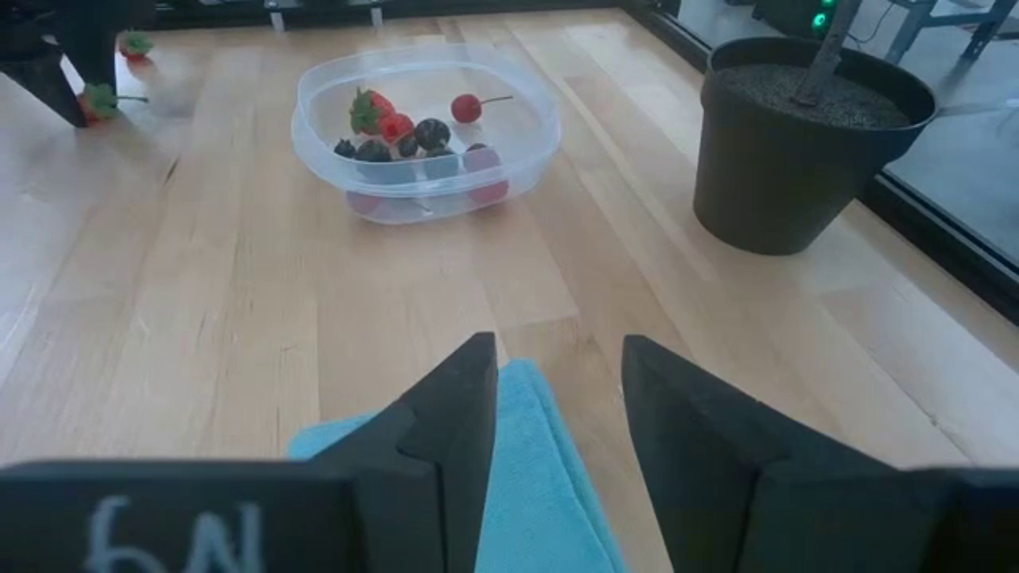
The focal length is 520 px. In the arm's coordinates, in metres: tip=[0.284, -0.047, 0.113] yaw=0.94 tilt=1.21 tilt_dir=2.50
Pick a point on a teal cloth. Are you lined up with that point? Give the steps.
Teal cloth: at (546, 534)
Where the gripper would land if it went straight down: (533, 561)
Error right in the image: about 0.006 m
Error up in the image: about 0.009 m
Image right, in the arm's axes = (cos(yaw), sin(yaw)) = (cos(0.94), sin(0.94)) = (0.590, 0.808)
Image up, in the arm's axes = (-sin(yaw), cos(yaw)) = (-0.808, 0.590)
Move = error right * image right + error up * image up = 0.006 * (0.590, 0.808) + 0.009 * (-0.808, 0.590) = (-0.004, 0.010) m
Target = tip + move = (0.284, -0.047) + (-0.004, 0.010) = (0.280, -0.037) m
Length of the move = sqrt((-0.004)^2 + 0.010^2) = 0.011 m
Lined up (within 0.02 m)? 0.011 < 0.02, so yes
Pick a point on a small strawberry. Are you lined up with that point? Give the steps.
Small strawberry: at (373, 109)
Where the gripper would land if it went straight down: (533, 561)
Error right in the image: about -0.110 m
Error up in the image: about 0.298 m
Image right, in the arm's axes = (cos(yaw), sin(yaw)) = (cos(0.94), sin(0.94)) = (0.590, 0.808)
Image up, in the arm's axes = (-sin(yaw), cos(yaw)) = (-0.808, 0.590)
Move = error right * image right + error up * image up = -0.110 * (0.590, 0.808) + 0.298 * (-0.808, 0.590) = (-0.306, 0.087) m
Target = tip + move = (0.284, -0.047) + (-0.306, 0.087) = (-0.022, 0.040) m
Length of the move = sqrt((-0.306)^2 + 0.087^2) = 0.318 m
Lined up (within 0.02 m)? 0.318 >= 0.02, so no
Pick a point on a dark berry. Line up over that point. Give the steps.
Dark berry: at (430, 132)
Where the gripper would land if it went straight down: (533, 561)
Error right in the image: about -0.068 m
Error up in the image: about 0.282 m
Image right, in the arm's axes = (cos(yaw), sin(yaw)) = (cos(0.94), sin(0.94)) = (0.590, 0.808)
Image up, in the arm's axes = (-sin(yaw), cos(yaw)) = (-0.808, 0.590)
Move = error right * image right + error up * image up = -0.068 * (0.590, 0.808) + 0.282 * (-0.808, 0.590) = (-0.268, 0.111) m
Target = tip + move = (0.284, -0.047) + (-0.268, 0.111) = (0.016, 0.064) m
Length of the move = sqrt((-0.268)^2 + 0.111^2) = 0.290 m
Lined up before the move (within 0.02 m)? 0.290 >= 0.02, so no
